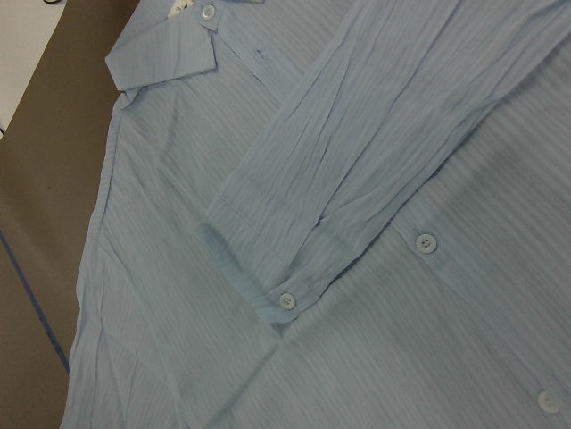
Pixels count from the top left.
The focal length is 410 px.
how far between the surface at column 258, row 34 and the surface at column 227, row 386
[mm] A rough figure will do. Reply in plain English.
The distance of the surface at column 258, row 34 from the surface at column 227, row 386 is about 291 millimetres.
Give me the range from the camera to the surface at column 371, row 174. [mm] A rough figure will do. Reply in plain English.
The camera is separated from the surface at column 371, row 174 by 282 millimetres.
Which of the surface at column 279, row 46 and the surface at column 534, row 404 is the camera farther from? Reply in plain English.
As for the surface at column 279, row 46 and the surface at column 534, row 404, the farther away is the surface at column 279, row 46.
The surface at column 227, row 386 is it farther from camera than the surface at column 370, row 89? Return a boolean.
true
